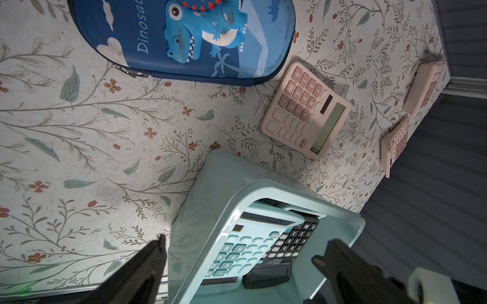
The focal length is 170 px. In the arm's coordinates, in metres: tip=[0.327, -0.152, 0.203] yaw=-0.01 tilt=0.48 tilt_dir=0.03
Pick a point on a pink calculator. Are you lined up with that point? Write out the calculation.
Pink calculator: at (307, 113)
Going straight down, the gripper lands at: (182, 135)
Offset right in the picture ≈ 0.209 m
Offset up in the picture ≈ 0.012 m
Picture right, in the arm's axes = (cos(yaw), sin(yaw)) = (cos(-0.01), sin(-0.01)) = (1.000, -0.010)
Picture up, in the arm's axes = (-sin(yaw), cos(yaw)) = (0.010, 1.000)
Move = offset right × picture right + offset up × picture up = 0.209 × (1.000, -0.010) + 0.012 × (0.010, 1.000) = (0.209, 0.010) m
Target = tip + move = (0.327, -0.152) + (0.209, 0.010) = (0.536, -0.142) m
Distance to move = √(0.209² + 0.010²) = 0.209 m
Lined up (within 0.02 m)? 0.209 ≥ 0.02, so no
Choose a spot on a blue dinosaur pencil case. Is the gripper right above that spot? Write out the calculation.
Blue dinosaur pencil case: at (224, 41)
Going straight down, the gripper lands at: (182, 135)
Offset right in the picture ≈ 0.054 m
Offset up in the picture ≈ 0.108 m
Picture right, in the arm's axes = (cos(yaw), sin(yaw)) = (cos(-0.01), sin(-0.01)) = (1.000, -0.010)
Picture up, in the arm's axes = (-sin(yaw), cos(yaw)) = (0.010, 1.000)
Move = offset right × picture right + offset up × picture up = 0.054 × (1.000, -0.010) + 0.108 × (0.010, 1.000) = (0.055, 0.107) m
Target = tip + move = (0.327, -0.152) + (0.055, 0.107) = (0.382, -0.045) m
Distance to move = √(0.055² + 0.107²) = 0.120 m
Lined up (within 0.02 m)? 0.120 ≥ 0.02, so no
